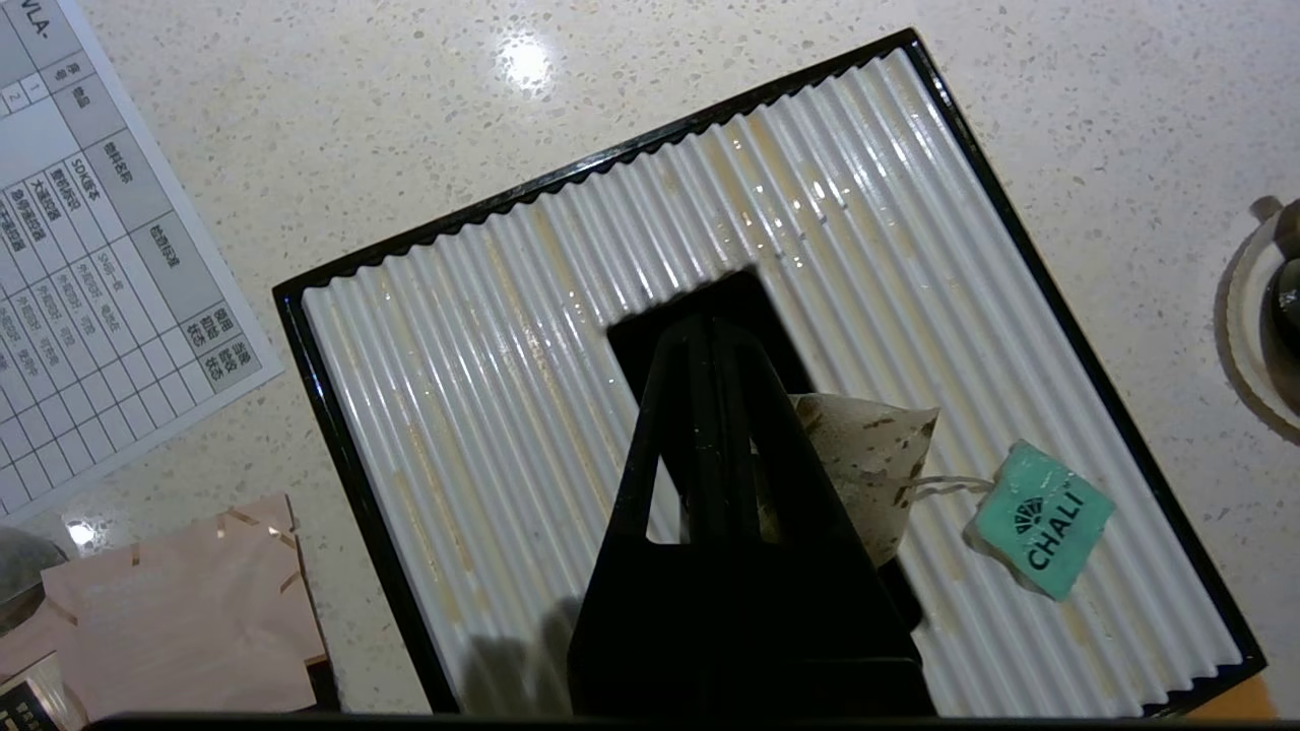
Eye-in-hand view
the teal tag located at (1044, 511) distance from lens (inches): 4.4
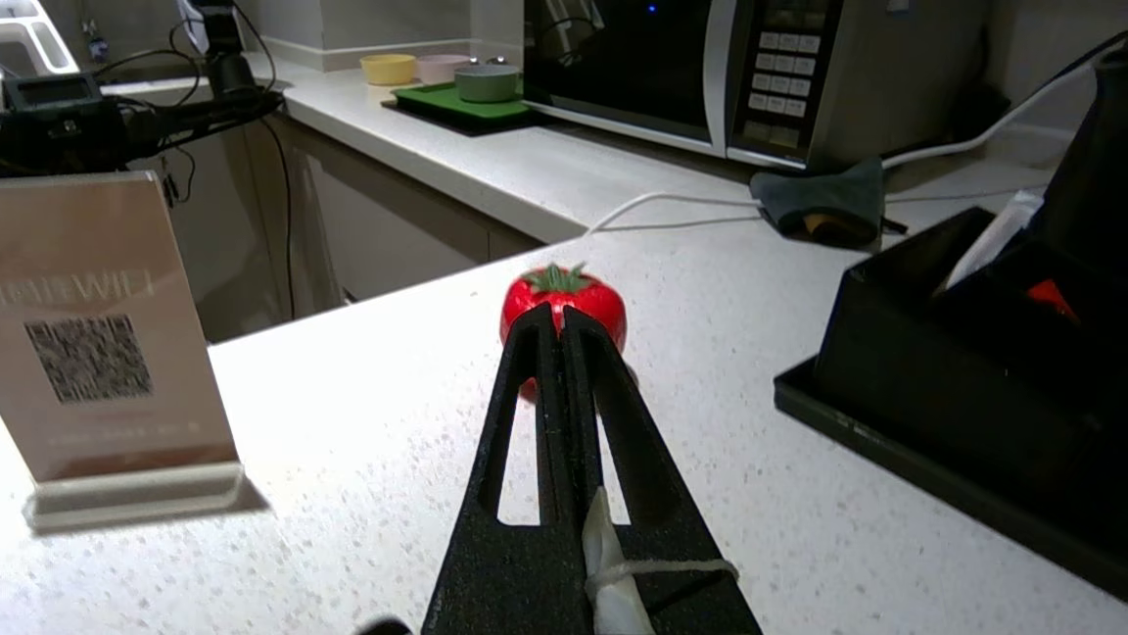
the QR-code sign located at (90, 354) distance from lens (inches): 11.1
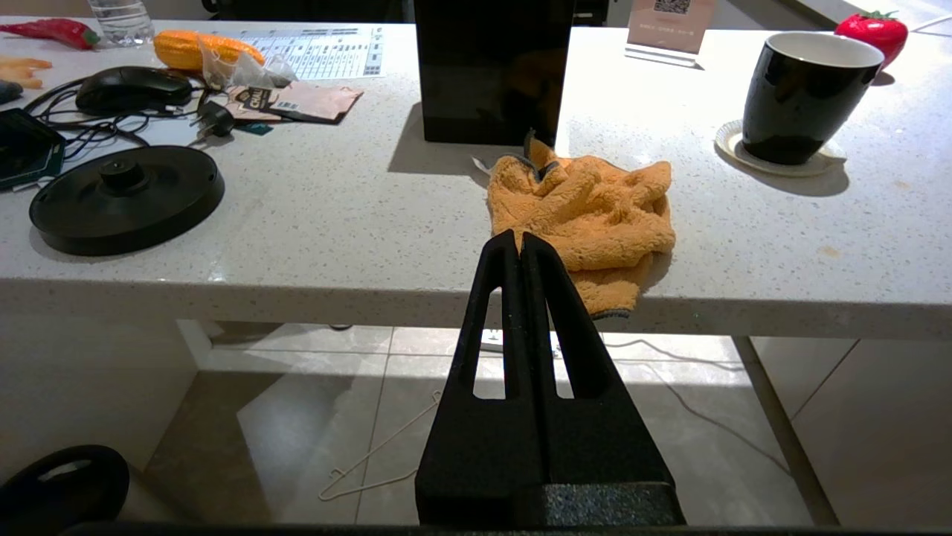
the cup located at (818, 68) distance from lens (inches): 15.0
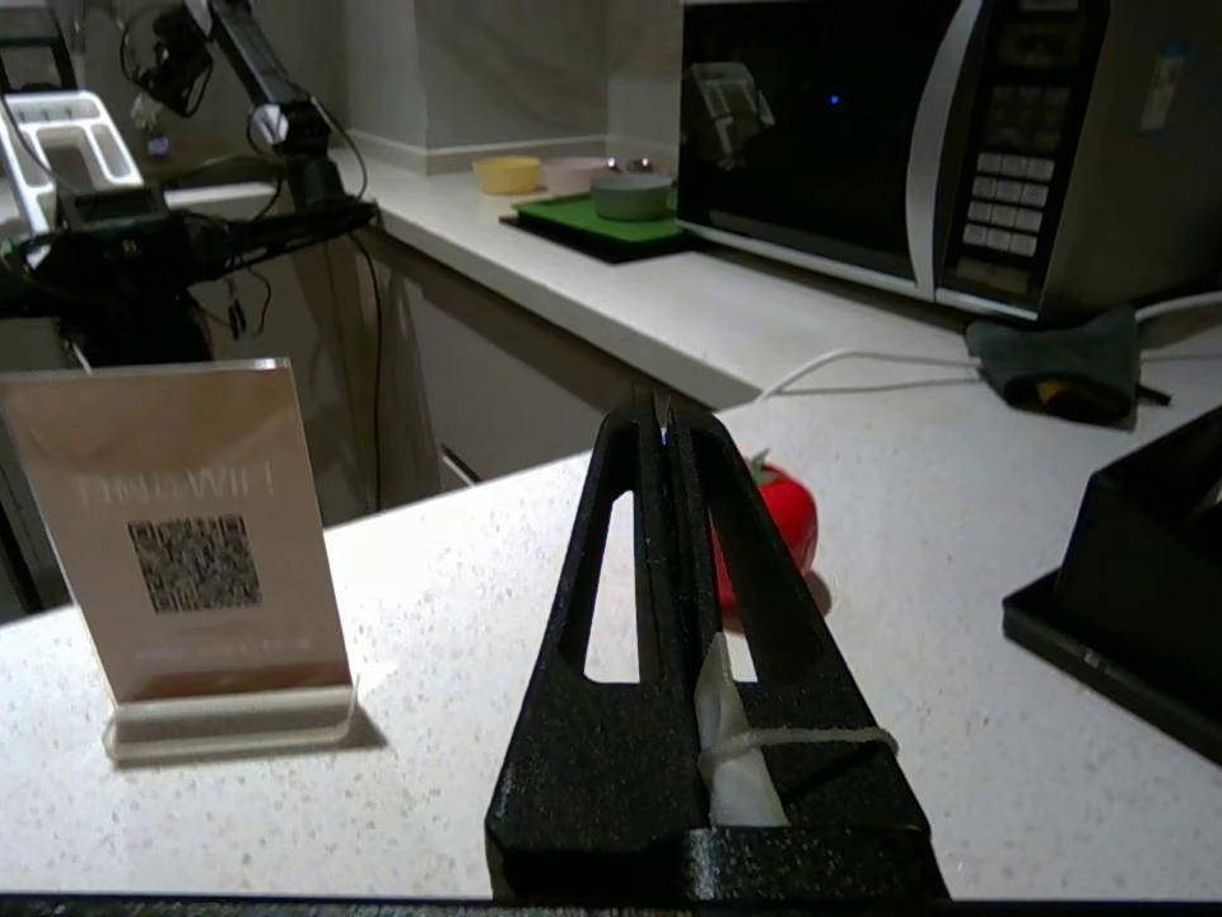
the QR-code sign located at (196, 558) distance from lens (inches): 12.4
